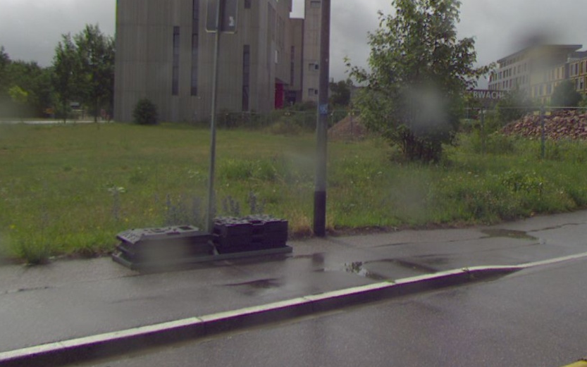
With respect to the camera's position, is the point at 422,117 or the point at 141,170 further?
the point at 422,117

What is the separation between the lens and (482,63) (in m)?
19.9

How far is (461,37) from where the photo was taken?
773 inches

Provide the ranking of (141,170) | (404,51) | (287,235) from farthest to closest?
(404,51) → (141,170) → (287,235)

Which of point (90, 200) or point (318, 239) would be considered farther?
point (90, 200)

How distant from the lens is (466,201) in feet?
36.9

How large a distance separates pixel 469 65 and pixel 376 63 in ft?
9.30

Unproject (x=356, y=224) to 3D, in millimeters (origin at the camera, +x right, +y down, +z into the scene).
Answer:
(845, 516, 9287)

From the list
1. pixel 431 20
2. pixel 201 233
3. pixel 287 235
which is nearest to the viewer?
pixel 201 233

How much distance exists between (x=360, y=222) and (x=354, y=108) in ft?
36.5

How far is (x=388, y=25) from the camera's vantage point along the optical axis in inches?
802

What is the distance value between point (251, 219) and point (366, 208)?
326 centimetres

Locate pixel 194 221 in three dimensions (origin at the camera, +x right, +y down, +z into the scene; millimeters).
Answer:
(-1069, 389, 7693)

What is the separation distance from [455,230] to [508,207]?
1849 millimetres

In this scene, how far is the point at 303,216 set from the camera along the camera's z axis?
8750 millimetres

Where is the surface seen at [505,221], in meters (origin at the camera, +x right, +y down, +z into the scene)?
(3.31, 0.57, 10.79)

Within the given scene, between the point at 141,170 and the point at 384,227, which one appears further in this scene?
the point at 141,170

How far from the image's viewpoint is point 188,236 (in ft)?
23.0

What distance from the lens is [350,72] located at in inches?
790

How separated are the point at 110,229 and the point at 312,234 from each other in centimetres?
236

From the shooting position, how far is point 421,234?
9.31 metres

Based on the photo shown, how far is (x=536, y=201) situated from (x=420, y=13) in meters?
8.64

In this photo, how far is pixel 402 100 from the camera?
19.0 m
